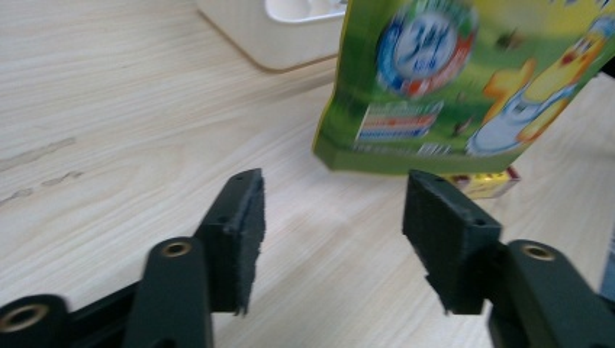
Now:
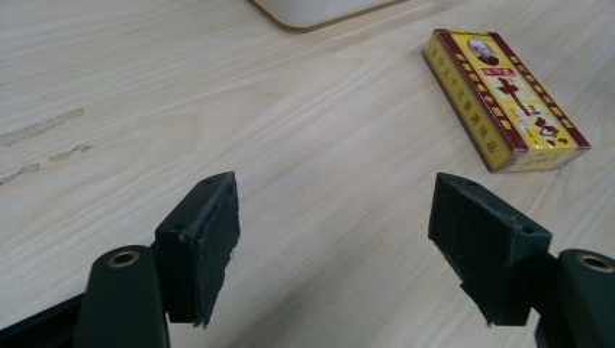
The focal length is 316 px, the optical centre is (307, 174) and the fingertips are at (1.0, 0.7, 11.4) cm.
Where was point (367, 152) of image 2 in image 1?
[335, 181]
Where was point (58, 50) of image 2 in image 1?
[51, 82]
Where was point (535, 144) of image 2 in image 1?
[476, 176]
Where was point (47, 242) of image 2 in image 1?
[39, 262]
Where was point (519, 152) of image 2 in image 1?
[463, 183]
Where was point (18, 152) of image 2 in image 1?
[12, 178]
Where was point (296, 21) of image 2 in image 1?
[273, 62]
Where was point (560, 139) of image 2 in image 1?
[496, 173]
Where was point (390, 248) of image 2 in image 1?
[353, 266]
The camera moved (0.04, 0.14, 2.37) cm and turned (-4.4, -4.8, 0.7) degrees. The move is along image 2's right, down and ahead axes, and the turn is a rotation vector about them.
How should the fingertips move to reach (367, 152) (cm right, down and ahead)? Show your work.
Match in image 1: (335, 181)
Lens distortion: small
Without the rotation = (335, 181) rotated by (4.4, 4.8, -0.7) degrees = (362, 156)
Shift in x = 362 − 367 = -5 px, too small to triangulate
Depth by eye ≈ 19.3 cm
Right of the camera = (x − centre x) × depth / focal length = (367 − 307) × 19.3 / 316 = 3.7 cm
Down from the camera = (y − centre y) × depth / focal length = (152 − 174) × 19.3 / 316 = -1.3 cm
Offset = (right, down, depth) − fingertips = (3.7, -1.3, 19.3) − (1.0, 0.7, 11.4) = (2.7, -2.0, 7.9) cm
Between the fingers? no
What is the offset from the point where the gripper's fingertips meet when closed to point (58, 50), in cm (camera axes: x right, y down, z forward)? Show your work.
Match in image 1: (51, 82)
Lens distortion: small
Without the rotation = (51, 82) rotated by (4.4, 4.8, -0.7) degrees = (86, 65)
Shift in x = 86 − 58 = 28 px
Pixels from centre = 86 − 307 = -221 px
Depth = (focal length × move right − pixels from centre × move ahead) / shift = (316 × 0.04 − (-221) × 2.37) / 28 = (12.64 − (-523.77)) / 28 = 536.41 / 28 = 19.2 cm
Right of the camera ≈ -15.3 cm
Down from the camera ≈ -7.6 cm
Offset = (right, down, depth) − fingertips = (-15.3, -7.6, 19.2) − (1.0, 0.7, 11.4) = (-16.3, -8.3, 7.8) cm
Between the fingers? no
